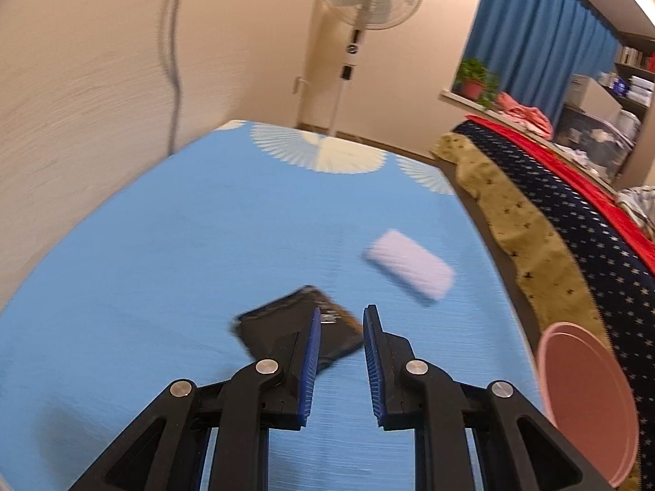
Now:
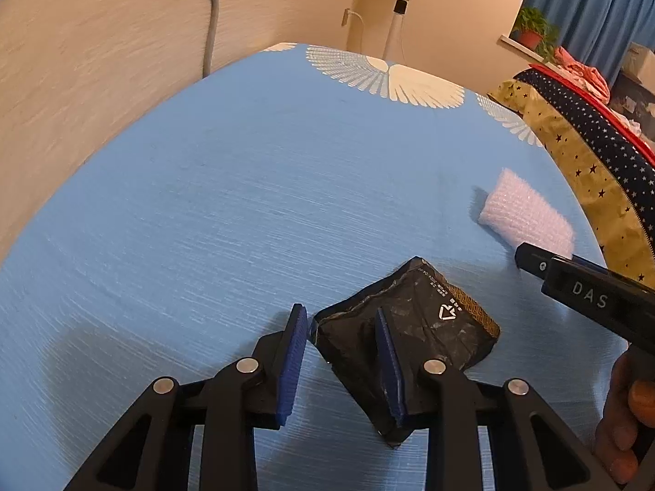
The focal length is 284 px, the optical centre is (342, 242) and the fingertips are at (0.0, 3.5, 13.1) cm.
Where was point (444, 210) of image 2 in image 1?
[339, 253]
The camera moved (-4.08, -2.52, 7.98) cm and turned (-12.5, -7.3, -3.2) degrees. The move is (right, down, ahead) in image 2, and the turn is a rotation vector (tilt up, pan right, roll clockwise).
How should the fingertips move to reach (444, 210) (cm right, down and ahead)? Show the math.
In image 1: (339, 253)
Lens distortion: too large to triangulate
Estimated depth ~ 19.7 cm
Right of the camera ~ 7.4 cm
Down from the camera ~ -2.4 cm
Offset = (right, down, depth) - fingertips = (7.4, -2.4, 19.7) - (0.0, 3.5, 13.1) = (7.4, -5.9, 6.6) cm
Between the fingers? no
